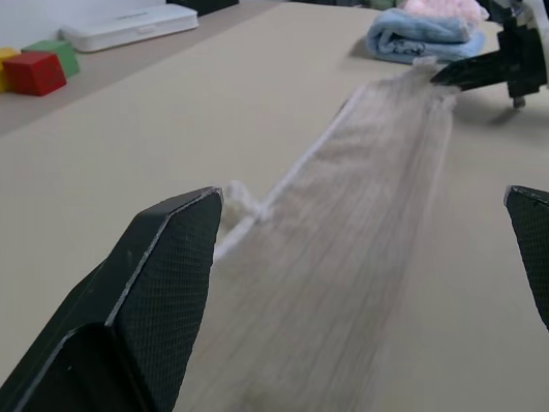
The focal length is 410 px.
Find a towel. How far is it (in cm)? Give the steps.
Location: (401, 36)
Edge pixels: (368, 31), (482, 47)
Size in pixels = √((482 - 368)² + (47 - 31)²) = 115 px
Actual size ≈ 15.4 cm
Distance = focal length · actual size / size in pixels = 410 · 15.4 / 115 = 54.9 cm
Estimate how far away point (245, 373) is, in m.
0.179
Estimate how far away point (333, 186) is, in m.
0.296
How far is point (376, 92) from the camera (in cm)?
45.1
